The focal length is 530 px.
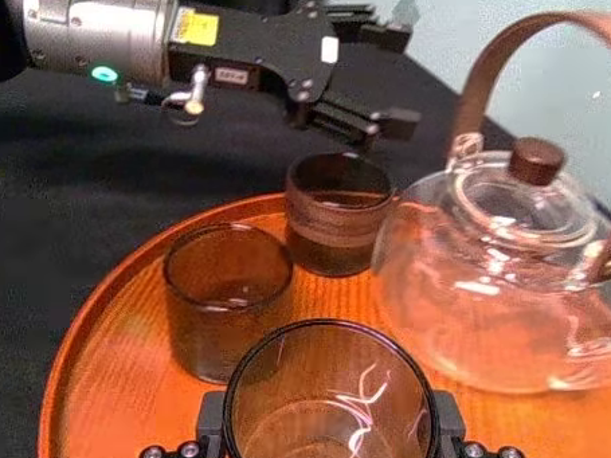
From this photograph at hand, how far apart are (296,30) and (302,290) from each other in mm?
162

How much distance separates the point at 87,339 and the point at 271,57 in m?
0.192

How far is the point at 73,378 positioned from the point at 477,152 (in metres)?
0.255

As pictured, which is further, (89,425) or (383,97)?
(383,97)

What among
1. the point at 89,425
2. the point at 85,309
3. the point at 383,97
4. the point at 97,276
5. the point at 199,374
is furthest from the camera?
the point at 383,97

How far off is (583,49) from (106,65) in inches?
16.13

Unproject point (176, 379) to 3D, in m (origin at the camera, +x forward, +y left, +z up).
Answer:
(0.277, 0.068, -0.080)

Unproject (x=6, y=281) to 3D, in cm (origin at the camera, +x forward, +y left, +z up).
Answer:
(33.1, 18.8, -3.3)

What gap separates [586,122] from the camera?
485 mm

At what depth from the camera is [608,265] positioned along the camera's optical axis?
0.232 meters

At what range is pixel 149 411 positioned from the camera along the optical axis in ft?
0.854

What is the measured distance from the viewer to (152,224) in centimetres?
39.1

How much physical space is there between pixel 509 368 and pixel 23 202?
35.5 centimetres

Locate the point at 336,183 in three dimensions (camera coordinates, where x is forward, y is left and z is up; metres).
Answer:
(0.378, -0.022, 0.032)

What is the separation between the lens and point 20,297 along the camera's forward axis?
32.1 centimetres

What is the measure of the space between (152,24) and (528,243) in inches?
9.07

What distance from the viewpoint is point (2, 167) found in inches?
17.12

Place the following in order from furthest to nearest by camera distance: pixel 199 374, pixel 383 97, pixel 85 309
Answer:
pixel 383 97 > pixel 85 309 > pixel 199 374

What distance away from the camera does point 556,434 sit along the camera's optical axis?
0.269 m

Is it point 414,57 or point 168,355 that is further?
point 414,57

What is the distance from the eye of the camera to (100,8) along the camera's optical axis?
291 mm

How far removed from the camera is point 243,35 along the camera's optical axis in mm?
317

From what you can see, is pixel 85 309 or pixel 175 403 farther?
pixel 85 309
